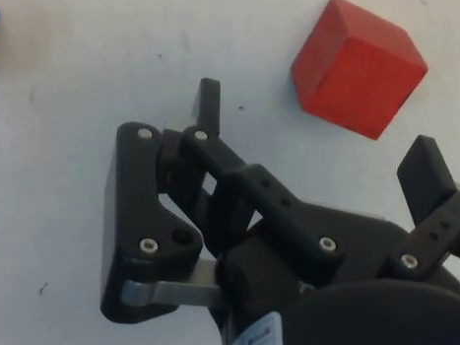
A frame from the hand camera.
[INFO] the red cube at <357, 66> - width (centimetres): 6.7
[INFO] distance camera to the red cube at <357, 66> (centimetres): 30.3
